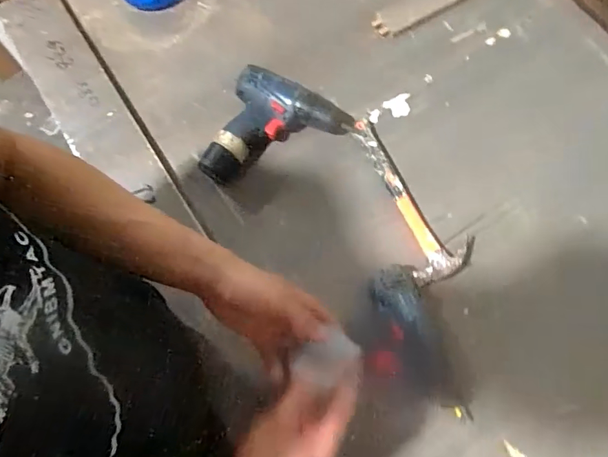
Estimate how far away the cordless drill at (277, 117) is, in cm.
69.2
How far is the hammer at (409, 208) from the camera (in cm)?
68.0
